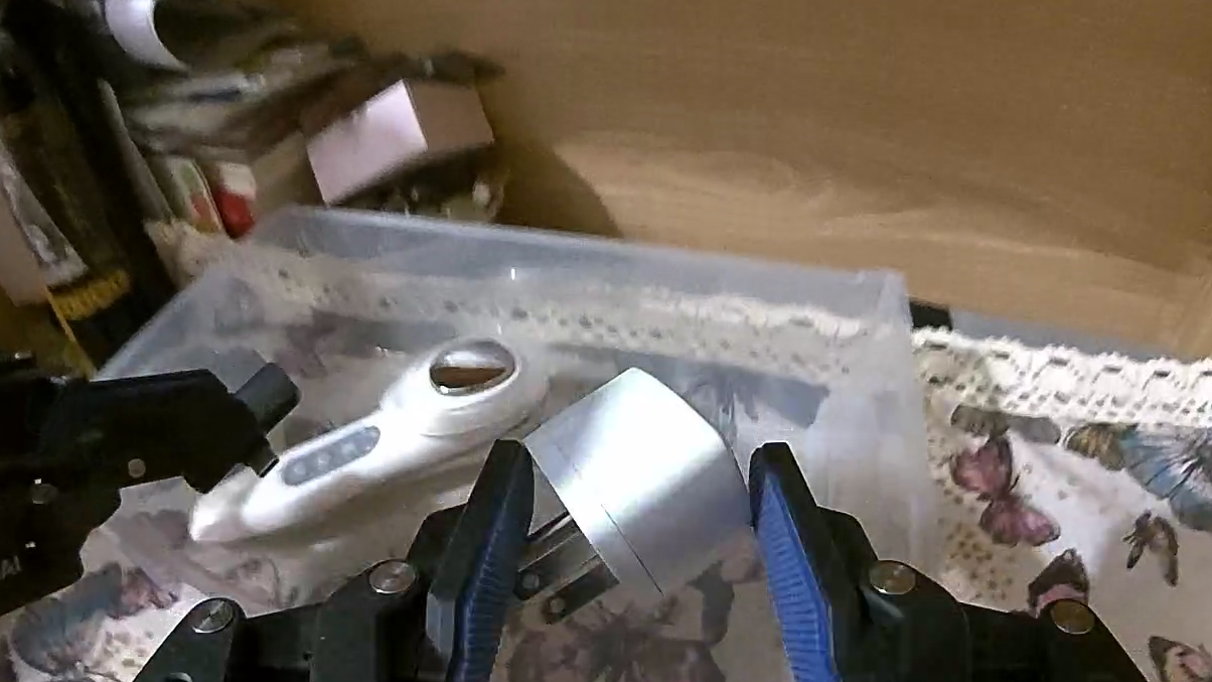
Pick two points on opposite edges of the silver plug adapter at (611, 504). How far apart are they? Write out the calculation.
Real span ≈ 4.0 cm
Edges: (553, 419), (672, 593)
Span in pixels = √((672 - 553)² + (593 - 419)²) = 211 px
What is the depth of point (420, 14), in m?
0.300
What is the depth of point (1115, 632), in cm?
15.0
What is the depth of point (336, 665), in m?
0.058
